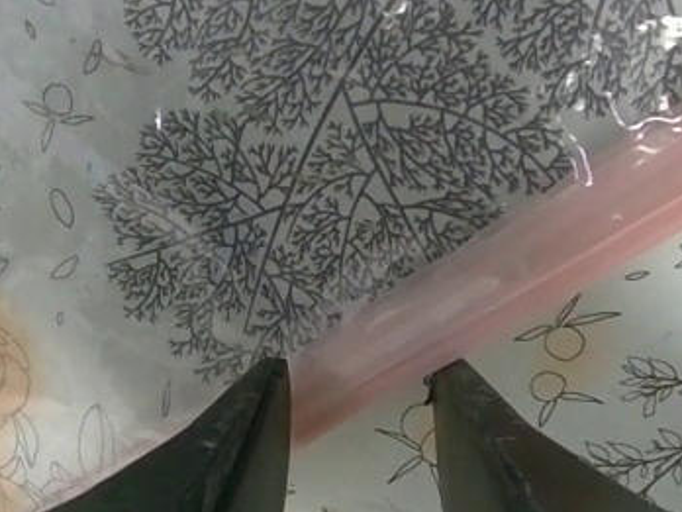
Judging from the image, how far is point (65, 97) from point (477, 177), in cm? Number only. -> 7.3
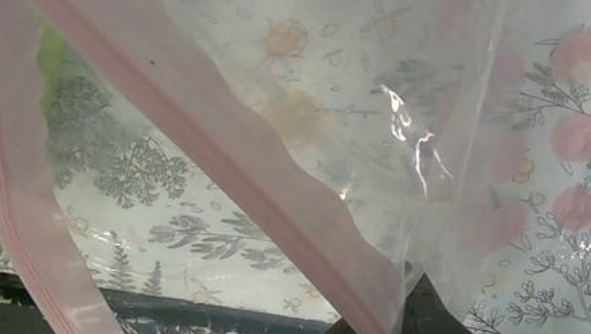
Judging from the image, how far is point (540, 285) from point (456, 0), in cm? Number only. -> 16.3
